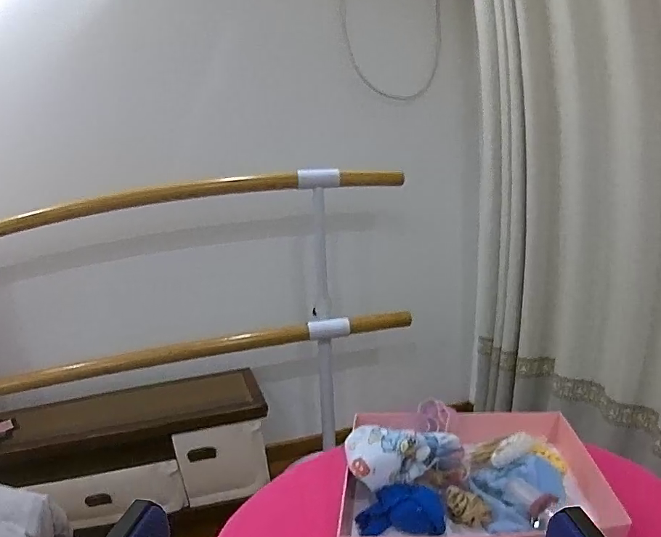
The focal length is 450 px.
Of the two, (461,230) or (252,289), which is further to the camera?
(461,230)

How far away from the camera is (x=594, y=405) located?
1.323 meters

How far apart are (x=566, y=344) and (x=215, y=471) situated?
1.265 metres

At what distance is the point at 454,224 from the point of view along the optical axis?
1974 millimetres

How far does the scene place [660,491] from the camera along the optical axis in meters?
0.420

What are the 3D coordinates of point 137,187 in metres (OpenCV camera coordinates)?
(-0.680, -0.318, 1.531)

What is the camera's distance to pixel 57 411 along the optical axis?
1392 millimetres

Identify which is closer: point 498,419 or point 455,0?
point 498,419

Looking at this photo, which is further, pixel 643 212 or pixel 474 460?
pixel 643 212

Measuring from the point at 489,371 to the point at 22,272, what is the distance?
75.05 inches

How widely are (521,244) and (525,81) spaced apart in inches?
24.01

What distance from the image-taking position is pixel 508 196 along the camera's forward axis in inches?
63.36

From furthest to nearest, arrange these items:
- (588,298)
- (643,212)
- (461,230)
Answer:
(461,230) > (588,298) > (643,212)

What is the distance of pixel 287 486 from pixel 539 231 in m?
1.335

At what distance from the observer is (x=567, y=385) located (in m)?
1.402

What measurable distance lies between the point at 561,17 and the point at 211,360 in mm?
1777

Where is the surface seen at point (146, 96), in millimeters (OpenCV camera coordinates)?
(-654, -652, 1490)

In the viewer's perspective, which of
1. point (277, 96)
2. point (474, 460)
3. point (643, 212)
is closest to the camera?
point (474, 460)

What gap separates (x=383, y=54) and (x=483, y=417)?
1.601m

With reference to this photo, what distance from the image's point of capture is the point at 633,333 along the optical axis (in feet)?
3.771

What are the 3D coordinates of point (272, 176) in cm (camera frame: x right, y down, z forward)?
(-17.6, -28.6, 139.5)

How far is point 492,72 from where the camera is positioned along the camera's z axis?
5.331 feet

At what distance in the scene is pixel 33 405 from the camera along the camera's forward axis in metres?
1.443
